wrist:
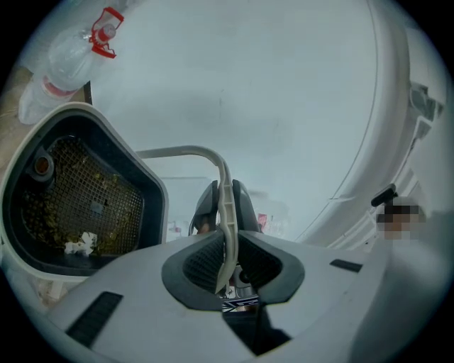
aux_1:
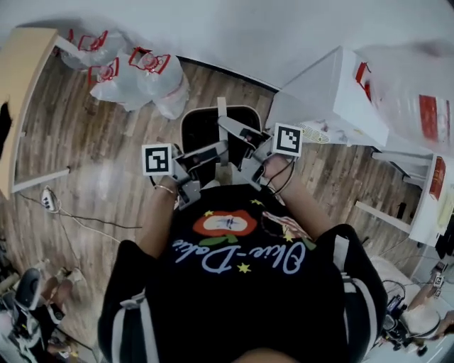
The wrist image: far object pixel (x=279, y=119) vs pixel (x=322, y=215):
Pixel (x=322, y=215).
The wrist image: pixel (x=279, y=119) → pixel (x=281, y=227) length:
657 mm.
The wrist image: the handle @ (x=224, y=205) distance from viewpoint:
118 mm.
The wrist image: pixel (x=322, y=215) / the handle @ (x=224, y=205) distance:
1634 mm.
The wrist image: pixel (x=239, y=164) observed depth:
608 mm.
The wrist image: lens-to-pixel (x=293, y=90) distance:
390 mm.
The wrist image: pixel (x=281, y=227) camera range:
632 mm.
